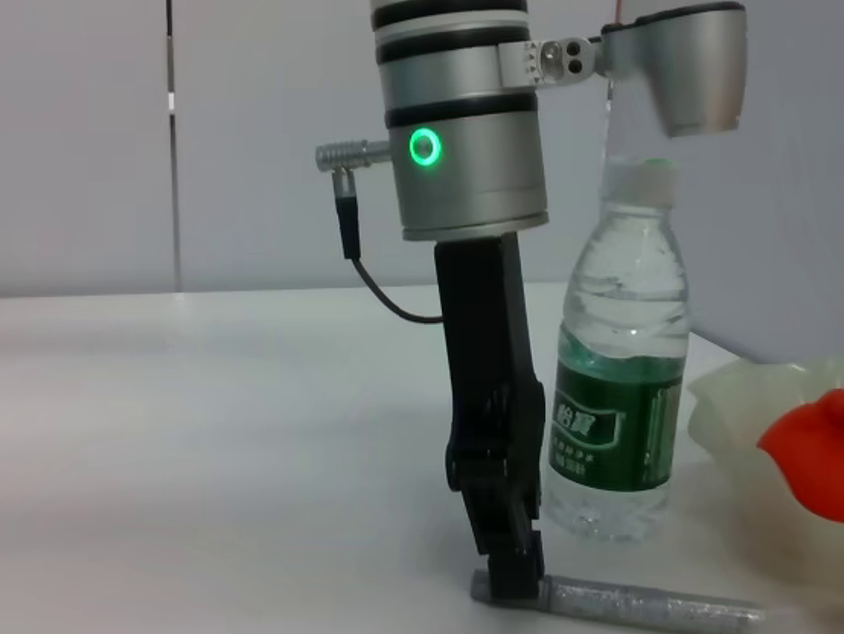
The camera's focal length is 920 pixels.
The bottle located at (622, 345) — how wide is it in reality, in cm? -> Probably around 5.7 centimeters.
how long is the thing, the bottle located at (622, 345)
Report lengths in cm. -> close to 17.4 centimeters
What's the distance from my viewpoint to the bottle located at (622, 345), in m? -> Roughly 0.406 meters.
